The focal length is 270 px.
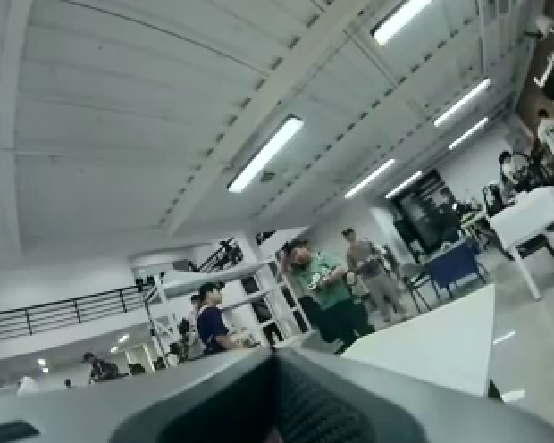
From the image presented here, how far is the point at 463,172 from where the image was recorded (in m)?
4.82

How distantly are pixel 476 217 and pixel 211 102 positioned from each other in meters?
5.22

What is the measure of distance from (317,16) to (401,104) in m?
2.54

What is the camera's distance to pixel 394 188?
528.4 cm

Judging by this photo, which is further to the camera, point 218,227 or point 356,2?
point 218,227

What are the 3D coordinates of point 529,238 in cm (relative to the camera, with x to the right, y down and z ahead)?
(213.6, 16.2, 176.9)

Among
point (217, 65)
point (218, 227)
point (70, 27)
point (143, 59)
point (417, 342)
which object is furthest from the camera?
point (218, 227)

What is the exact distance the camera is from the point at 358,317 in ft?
8.97

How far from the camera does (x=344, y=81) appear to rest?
288.2cm

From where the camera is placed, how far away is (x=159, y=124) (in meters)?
2.27

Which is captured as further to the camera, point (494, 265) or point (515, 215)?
point (494, 265)

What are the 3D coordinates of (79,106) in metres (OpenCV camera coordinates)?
(-1.518, -0.872, 1.689)

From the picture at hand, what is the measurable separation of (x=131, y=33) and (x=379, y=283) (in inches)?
168.40

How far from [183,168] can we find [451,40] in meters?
3.90

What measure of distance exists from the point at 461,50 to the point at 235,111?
137.54 inches

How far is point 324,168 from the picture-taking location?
478.7cm

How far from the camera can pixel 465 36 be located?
2.78 metres

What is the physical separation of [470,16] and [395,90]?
146.6cm

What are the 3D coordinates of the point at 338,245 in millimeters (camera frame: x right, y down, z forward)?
(1253, 495, 5368)

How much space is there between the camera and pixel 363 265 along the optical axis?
13.292 feet

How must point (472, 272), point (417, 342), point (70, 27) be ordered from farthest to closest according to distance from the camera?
1. point (472, 272)
2. point (70, 27)
3. point (417, 342)

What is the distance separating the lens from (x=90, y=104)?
5.679 ft

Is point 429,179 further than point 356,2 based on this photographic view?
Yes
